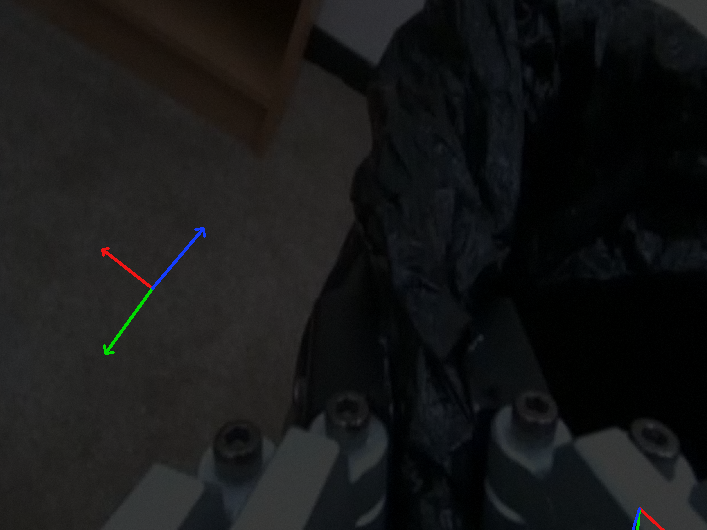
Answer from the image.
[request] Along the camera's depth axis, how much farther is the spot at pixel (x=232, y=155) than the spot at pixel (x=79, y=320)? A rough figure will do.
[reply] 25 centimeters
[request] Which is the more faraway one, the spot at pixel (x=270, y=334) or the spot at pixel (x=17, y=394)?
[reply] the spot at pixel (x=270, y=334)
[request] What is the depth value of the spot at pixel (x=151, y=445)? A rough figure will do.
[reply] 45 centimeters
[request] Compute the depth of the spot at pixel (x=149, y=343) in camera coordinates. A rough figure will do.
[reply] 50 centimeters
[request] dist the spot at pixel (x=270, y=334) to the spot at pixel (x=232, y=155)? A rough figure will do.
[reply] 24 centimeters
